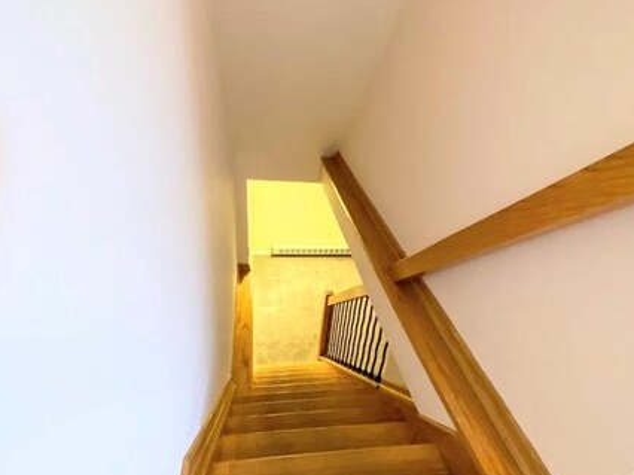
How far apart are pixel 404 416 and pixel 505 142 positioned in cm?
127

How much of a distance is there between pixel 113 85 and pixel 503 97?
105 cm

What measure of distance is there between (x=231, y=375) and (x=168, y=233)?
1708mm

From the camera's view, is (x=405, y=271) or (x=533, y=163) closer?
(x=533, y=163)

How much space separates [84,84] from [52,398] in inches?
13.5

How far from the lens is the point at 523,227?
0.90m

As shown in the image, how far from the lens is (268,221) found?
16.4ft

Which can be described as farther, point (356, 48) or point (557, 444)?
point (356, 48)

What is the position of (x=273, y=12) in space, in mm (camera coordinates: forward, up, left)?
(1840, 1000, 192)

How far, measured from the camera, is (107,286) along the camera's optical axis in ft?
1.61

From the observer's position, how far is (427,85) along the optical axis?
5.41ft

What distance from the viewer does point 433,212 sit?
5.08ft

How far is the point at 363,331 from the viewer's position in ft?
9.25

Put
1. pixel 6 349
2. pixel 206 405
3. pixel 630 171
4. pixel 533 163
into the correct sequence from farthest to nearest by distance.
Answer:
pixel 206 405 > pixel 533 163 > pixel 630 171 > pixel 6 349

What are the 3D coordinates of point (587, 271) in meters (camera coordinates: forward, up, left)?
(0.81, -0.08, -0.61)

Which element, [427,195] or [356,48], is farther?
[356,48]

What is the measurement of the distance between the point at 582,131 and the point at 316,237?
14.5 feet

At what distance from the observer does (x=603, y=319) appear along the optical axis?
30.4 inches

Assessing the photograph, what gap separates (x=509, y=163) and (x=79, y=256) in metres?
1.10

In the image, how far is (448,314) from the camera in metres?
1.40

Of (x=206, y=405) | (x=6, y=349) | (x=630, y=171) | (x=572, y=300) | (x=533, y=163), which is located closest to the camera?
(x=6, y=349)

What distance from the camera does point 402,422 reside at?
163 centimetres

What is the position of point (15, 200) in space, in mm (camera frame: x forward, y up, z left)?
(319, 27, 246)
